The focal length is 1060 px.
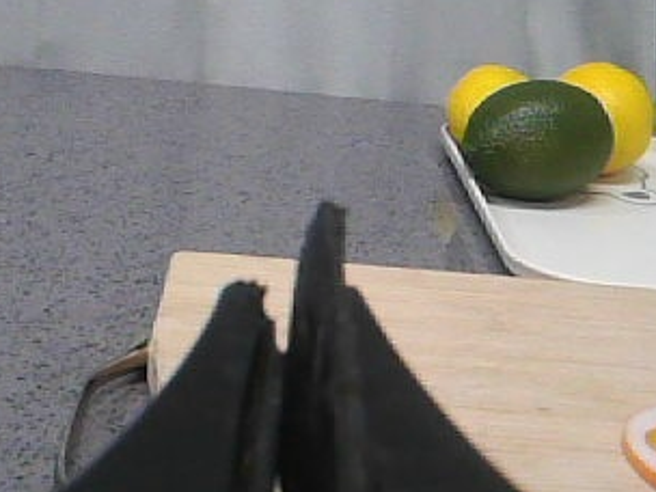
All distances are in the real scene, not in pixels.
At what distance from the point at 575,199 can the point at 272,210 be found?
0.583ft

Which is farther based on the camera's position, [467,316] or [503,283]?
[503,283]

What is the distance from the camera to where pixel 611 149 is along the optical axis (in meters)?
0.58

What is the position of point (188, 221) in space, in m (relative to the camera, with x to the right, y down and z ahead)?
(-0.066, -0.012, 0.504)

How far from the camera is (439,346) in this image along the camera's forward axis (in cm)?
37.2

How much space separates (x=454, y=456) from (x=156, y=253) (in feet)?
1.27

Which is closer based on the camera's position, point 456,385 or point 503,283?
point 456,385

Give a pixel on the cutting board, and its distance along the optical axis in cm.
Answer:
(516, 385), 35.4 cm

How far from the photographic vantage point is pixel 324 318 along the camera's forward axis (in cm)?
10.9

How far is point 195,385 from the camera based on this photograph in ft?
0.32

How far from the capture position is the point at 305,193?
0.56m

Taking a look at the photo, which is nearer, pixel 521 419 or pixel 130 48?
pixel 521 419

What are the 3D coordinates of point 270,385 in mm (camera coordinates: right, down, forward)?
(-6, 14, 112)

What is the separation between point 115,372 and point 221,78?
457 mm

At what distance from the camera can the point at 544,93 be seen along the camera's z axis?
56.6cm

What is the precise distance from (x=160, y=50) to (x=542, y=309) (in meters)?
0.44

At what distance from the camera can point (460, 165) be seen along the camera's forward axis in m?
0.59

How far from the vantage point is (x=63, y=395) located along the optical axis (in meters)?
0.34
